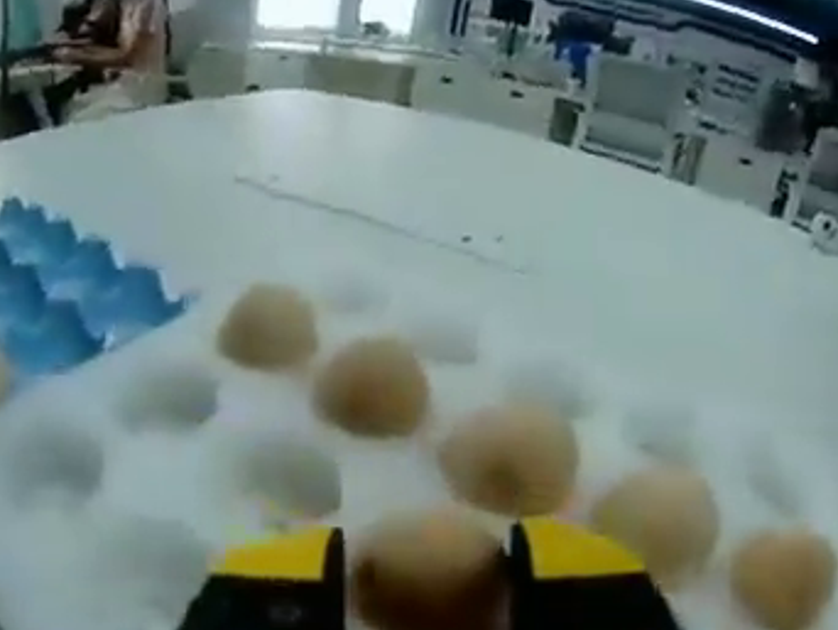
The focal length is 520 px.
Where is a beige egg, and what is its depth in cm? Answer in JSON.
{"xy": [510, 459], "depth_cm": 14.1}
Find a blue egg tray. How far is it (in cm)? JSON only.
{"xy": [47, 292], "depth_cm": 20.2}
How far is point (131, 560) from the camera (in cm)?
10.3
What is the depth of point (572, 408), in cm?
18.7
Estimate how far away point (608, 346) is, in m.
0.29
